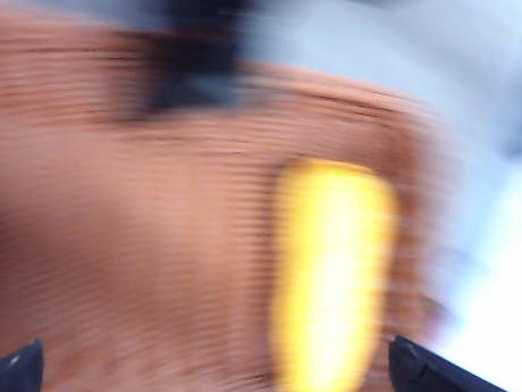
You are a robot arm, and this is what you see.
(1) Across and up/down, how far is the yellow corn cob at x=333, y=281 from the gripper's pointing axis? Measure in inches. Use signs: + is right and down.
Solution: [2.7, 2.0]
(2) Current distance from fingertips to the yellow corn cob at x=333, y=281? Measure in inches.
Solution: 7.3
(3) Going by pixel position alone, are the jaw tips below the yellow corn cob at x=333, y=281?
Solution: yes
